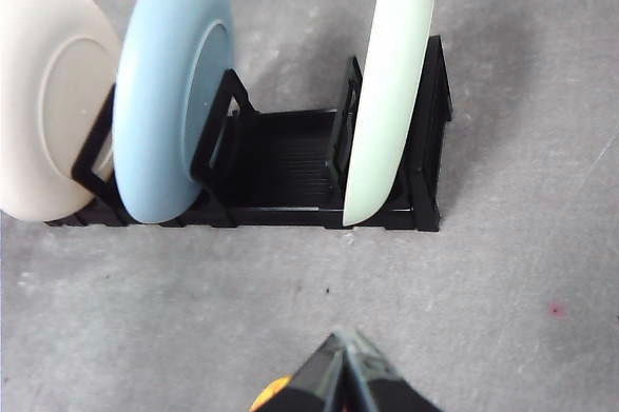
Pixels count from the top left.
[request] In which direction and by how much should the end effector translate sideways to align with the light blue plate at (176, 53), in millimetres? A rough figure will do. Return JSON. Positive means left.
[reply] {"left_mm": 100}
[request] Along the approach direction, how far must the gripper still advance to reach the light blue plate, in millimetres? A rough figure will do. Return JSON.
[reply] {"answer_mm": 194}
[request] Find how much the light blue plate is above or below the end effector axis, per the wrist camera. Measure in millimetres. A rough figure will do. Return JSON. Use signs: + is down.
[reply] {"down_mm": -80}
